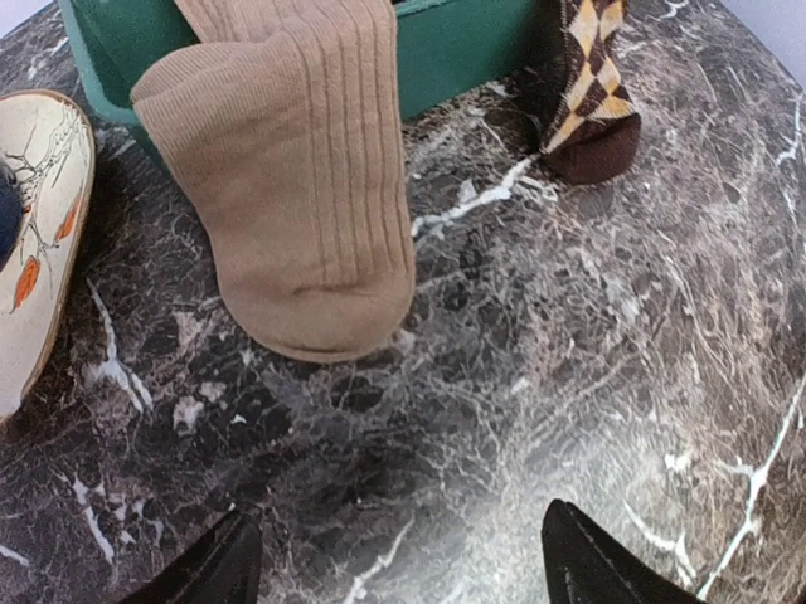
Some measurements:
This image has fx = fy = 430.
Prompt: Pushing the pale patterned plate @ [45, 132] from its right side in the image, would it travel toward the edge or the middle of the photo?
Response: the edge

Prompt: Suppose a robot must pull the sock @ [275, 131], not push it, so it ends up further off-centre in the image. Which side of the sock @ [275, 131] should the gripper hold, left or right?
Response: left

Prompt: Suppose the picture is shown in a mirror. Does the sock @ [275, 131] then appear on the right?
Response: yes

